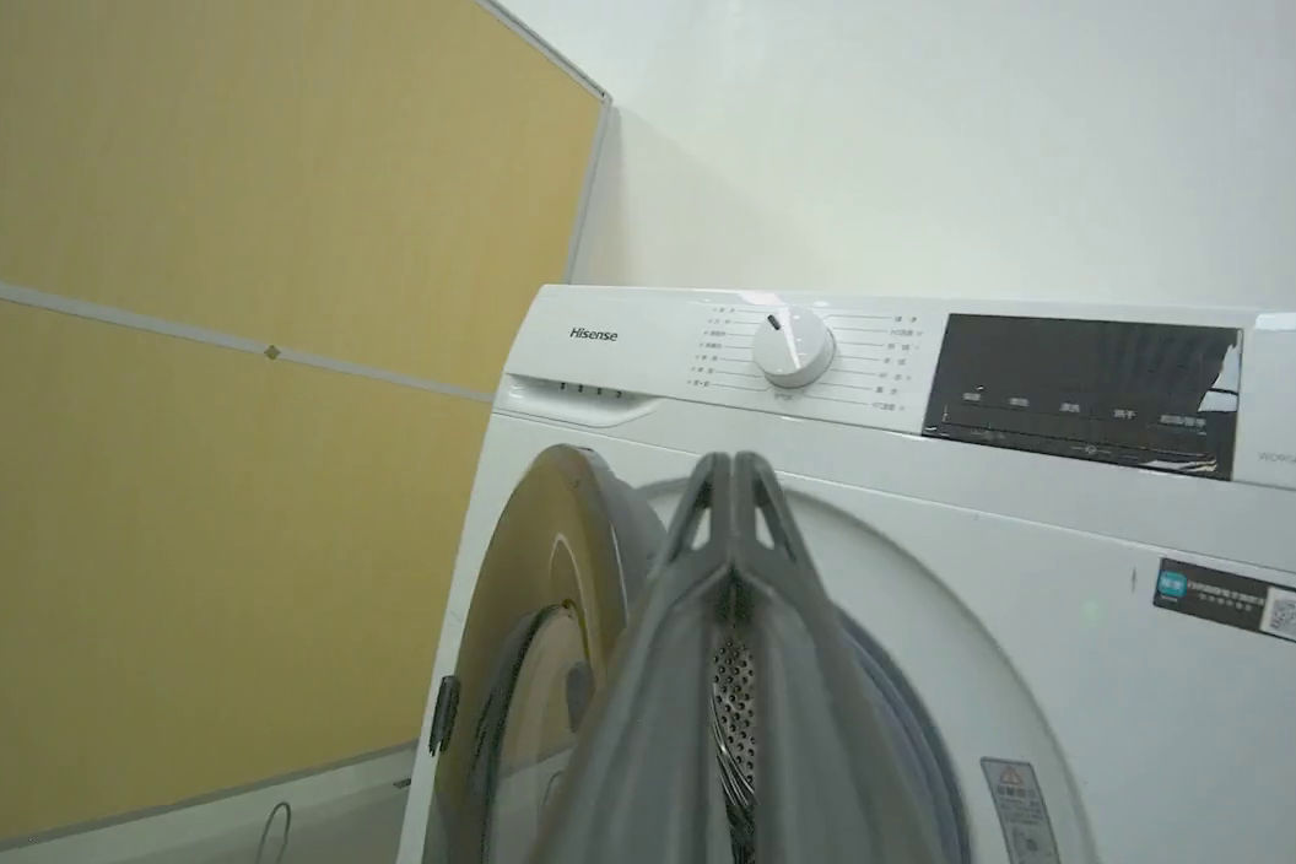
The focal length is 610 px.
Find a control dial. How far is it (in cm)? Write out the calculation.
Position in the image: (794, 346)
Endpoints: (763, 376), (822, 318)
Apparent span = sqrt((822 - 763)^2 + (376 - 318)^2) = 83 px
Real span ≈ 6.2 cm
Depth = focal length * real span / apparent span = 610 * 6.2 / 83 = 45.6 cm
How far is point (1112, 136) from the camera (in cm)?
84.5
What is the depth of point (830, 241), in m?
1.065
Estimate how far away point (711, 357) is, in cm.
48.6
